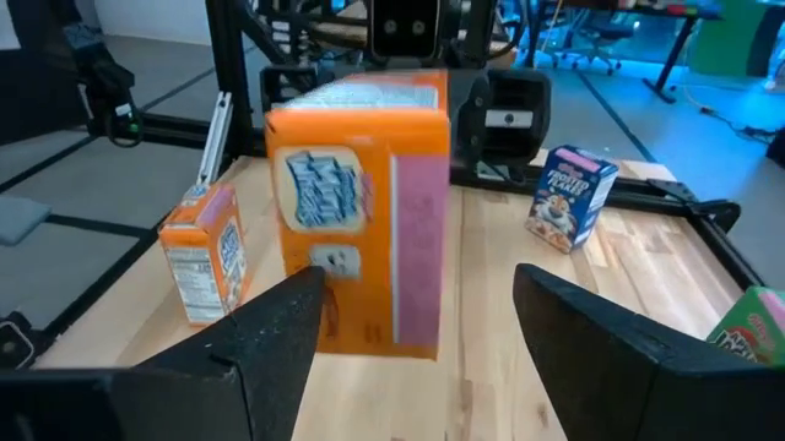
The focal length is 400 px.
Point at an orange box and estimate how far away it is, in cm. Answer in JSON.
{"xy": [200, 234], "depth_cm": 32.1}
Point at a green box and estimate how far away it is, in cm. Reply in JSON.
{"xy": [748, 332], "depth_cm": 31.1}
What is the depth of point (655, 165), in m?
0.75
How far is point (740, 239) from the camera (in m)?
2.12
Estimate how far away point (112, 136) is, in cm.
66.8
